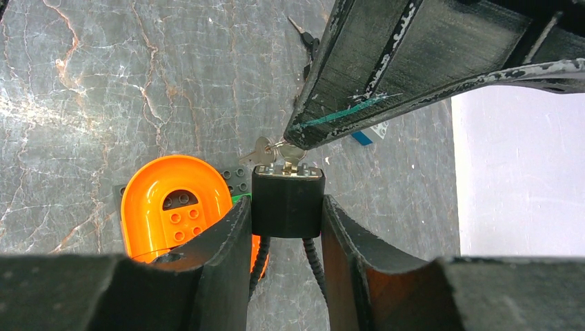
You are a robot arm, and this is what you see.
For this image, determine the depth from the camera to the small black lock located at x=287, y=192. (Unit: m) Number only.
0.133

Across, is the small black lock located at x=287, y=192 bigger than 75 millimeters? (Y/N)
N.

